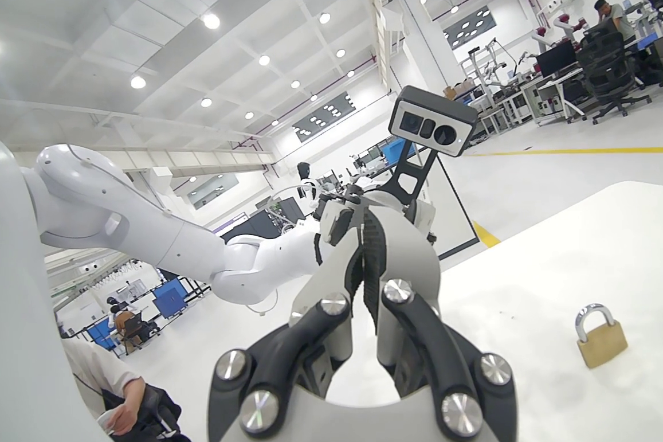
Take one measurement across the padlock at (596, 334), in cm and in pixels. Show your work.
Physical span ~ 4.3 cm
Edge pixels: (577, 342), (621, 324)
Span in pixels = sqrt((621 - 577)**2 + (342 - 324)**2) = 48 px
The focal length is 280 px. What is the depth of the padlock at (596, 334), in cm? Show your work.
Distance from the camera = focal length * physical span / span in pixels = 280 * 4.3 / 48 = 25.1 cm
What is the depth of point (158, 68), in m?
4.193
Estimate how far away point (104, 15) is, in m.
2.861
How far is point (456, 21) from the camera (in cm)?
603.5
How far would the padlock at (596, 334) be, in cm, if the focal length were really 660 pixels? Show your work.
Distance from the camera = focal length * physical span / span in pixels = 660 * 4.3 / 48 = 59.1 cm
